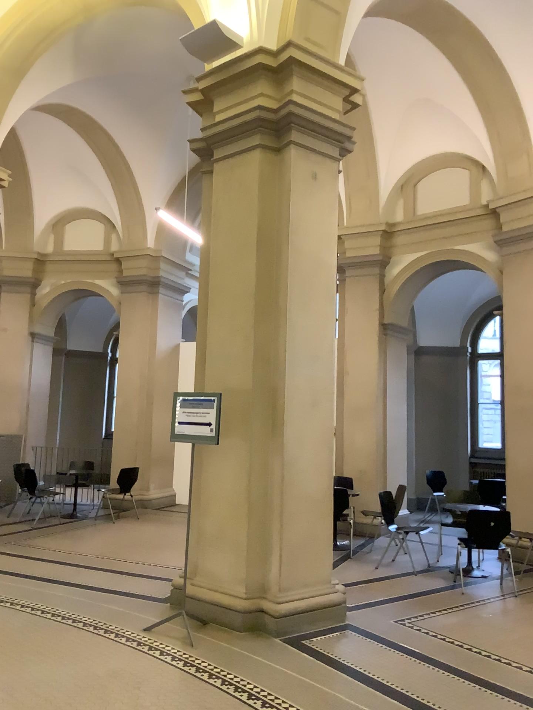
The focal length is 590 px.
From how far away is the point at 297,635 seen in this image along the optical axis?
433cm

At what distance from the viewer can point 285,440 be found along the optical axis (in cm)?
482

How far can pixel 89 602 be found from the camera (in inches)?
192

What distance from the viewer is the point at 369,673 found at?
377cm

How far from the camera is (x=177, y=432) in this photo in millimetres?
4676

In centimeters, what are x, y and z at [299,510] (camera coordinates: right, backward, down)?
(26, -485, 129)

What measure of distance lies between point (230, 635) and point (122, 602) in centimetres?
109

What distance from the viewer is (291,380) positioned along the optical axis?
4.89 metres

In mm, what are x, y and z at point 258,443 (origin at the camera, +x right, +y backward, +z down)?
(-77, -4820, 740)

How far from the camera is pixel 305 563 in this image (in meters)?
4.82

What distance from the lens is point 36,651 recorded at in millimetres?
3934

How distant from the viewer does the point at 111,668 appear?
12.2ft

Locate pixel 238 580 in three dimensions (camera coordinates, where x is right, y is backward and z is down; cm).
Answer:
(-23, -470, 180)

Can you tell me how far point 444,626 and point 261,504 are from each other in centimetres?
171
